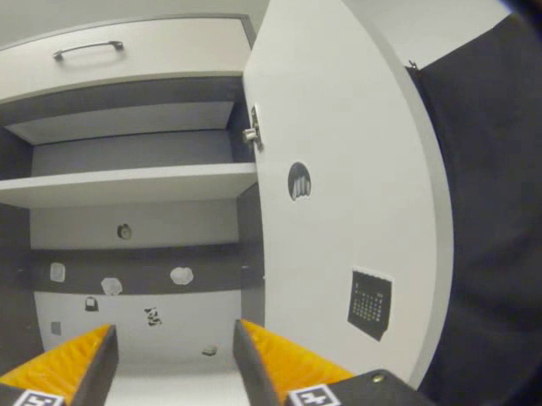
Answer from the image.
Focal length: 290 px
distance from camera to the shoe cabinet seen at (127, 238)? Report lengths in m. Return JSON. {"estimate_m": 0.550}
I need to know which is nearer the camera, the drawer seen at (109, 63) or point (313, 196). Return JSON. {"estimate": "point (313, 196)"}
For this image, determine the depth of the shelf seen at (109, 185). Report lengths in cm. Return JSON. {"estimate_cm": 34.0}
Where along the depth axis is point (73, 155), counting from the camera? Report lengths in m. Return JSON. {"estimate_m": 0.524}
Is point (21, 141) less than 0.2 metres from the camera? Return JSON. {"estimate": false}
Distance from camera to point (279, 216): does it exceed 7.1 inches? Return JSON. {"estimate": true}
